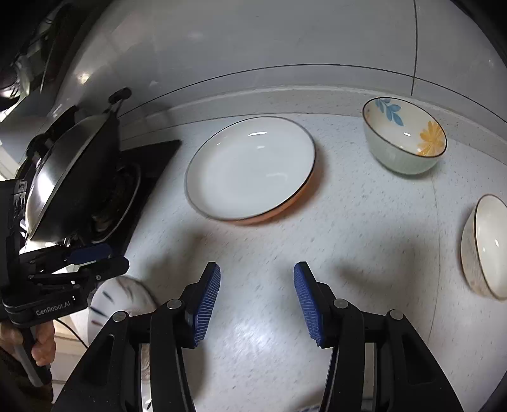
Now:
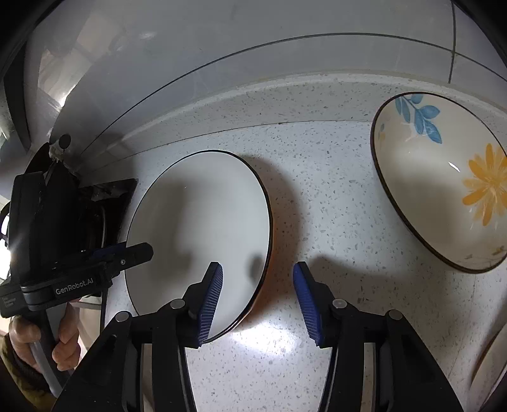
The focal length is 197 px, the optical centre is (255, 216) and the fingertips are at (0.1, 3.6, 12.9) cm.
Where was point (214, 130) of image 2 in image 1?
[259, 112]
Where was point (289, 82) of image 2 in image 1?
[318, 88]
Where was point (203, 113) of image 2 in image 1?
[256, 98]
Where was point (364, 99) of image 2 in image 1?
[359, 102]
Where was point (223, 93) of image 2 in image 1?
[275, 87]
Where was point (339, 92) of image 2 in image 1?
[346, 98]
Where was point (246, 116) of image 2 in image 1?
[286, 105]
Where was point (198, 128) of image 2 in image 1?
[246, 109]
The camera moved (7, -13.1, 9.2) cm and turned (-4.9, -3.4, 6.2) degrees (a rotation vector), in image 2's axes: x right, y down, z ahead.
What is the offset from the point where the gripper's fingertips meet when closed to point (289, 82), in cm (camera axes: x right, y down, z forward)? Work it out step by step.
In image 1: (318, 88)
Lens distortion: too large to triangulate
Estimated depth ≈ 17.1 cm
Right of the camera ≈ 3.7 cm
Down from the camera ≈ -14.2 cm
Offset = (right, down, depth) − fingertips = (3.7, -14.2, 17.1) − (0.1, 3.6, 12.9) = (3.6, -17.8, 4.2) cm
Would closing now pinch that exact spot? no
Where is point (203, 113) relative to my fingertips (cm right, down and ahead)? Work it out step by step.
In image 1: (256, 98)
Lens distortion: too large to triangulate
Estimated depth ≈ 24.2 cm
Right of the camera ≈ -7.2 cm
Down from the camera ≈ -14.5 cm
Offset = (right, down, depth) − fingertips = (-7.2, -14.5, 24.2) − (0.1, 3.6, 12.9) = (-7.3, -18.1, 11.3) cm
Would closing now pinch that exact spot? no
